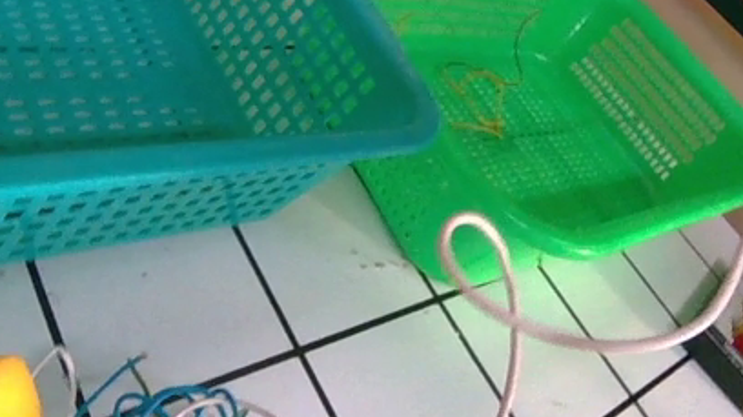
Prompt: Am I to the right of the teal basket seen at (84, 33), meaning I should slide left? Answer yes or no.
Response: yes

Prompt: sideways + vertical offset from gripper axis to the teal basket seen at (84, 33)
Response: 16.7 cm left / 5.5 cm down

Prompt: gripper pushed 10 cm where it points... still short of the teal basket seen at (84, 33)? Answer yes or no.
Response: yes

